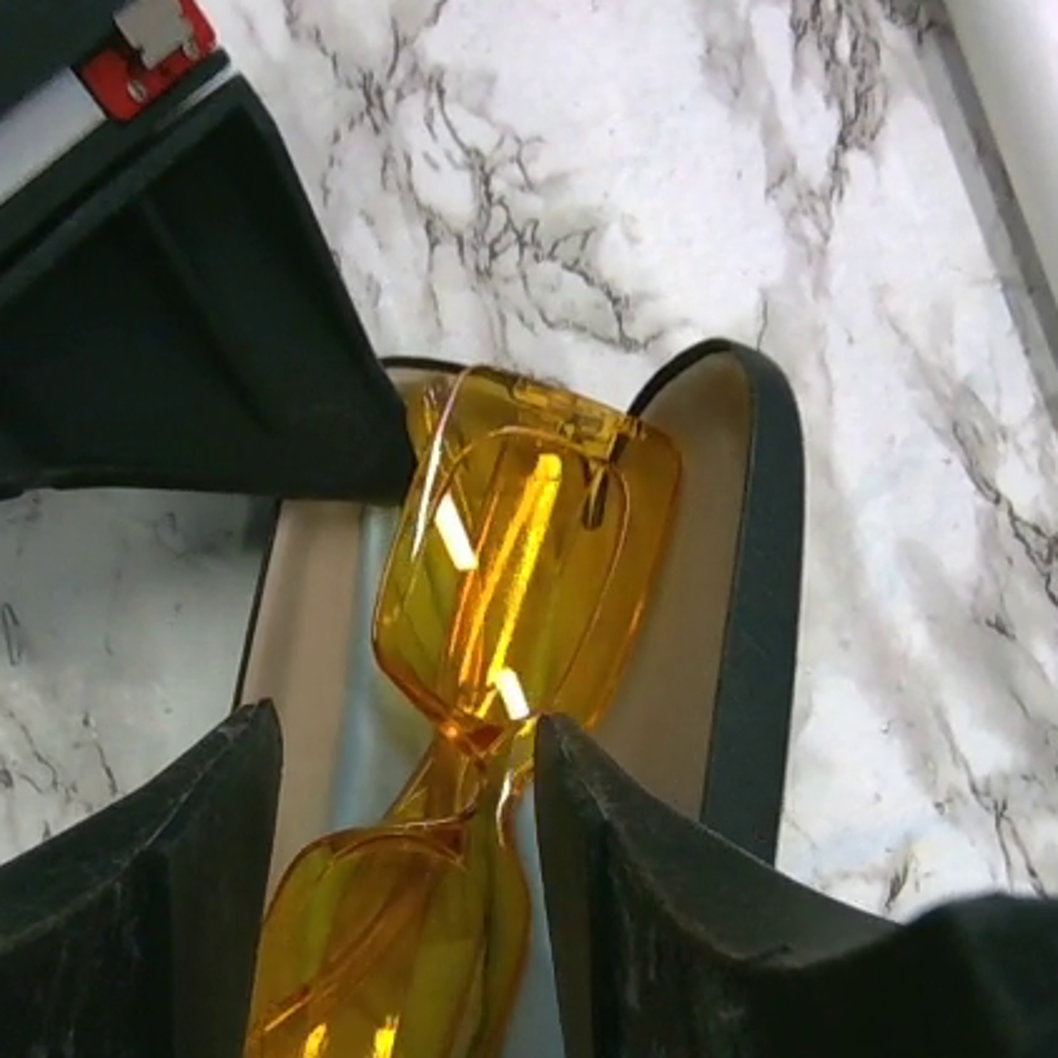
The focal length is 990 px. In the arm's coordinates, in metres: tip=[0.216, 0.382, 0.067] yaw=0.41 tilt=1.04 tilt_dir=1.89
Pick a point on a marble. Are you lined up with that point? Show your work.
Marble: pixel (565, 189)
Going straight down, the gripper lands at: (379, 745)
Gap right in the image ≈ 0.043 m
Gap up in the image ≈ 0.125 m
Image right, in the arm's axes = (cos(yaw), sin(yaw)) = (cos(0.41), sin(0.41)) = (0.917, 0.399)
Image up, in the arm's axes = (-sin(yaw), cos(yaw)) = (-0.399, 0.917)
Move = gap right × image right + gap up × image up = 0.043 × (0.917, 0.399) + 0.125 × (-0.399, 0.917) = (-0.010, 0.132) m
Target = tip + move = (0.216, 0.382) + (-0.010, 0.132) = (0.206, 0.514) m
Distance to move = √((-0.010)² + 0.132²) = 0.132 m
Lined up (within 0.02 m)? 0.132 ≥ 0.02, so no
